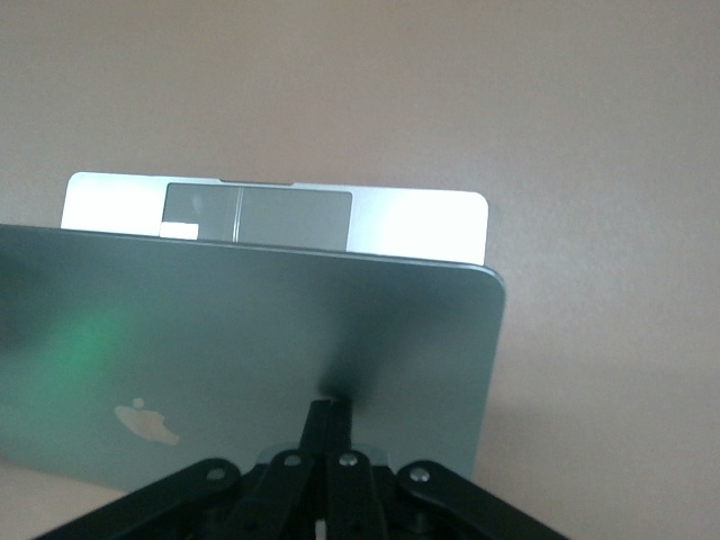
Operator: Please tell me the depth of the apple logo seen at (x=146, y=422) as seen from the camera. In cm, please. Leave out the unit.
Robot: 18.8
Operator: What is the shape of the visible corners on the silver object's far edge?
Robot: The visible corners are rounded.
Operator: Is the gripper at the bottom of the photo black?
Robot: Yes, it is black.
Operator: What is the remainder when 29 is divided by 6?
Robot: The remainder is 5.
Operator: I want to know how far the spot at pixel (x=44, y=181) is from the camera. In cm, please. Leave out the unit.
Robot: 33.8
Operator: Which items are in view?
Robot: A laptop, a black gripper and a plain beige surface.
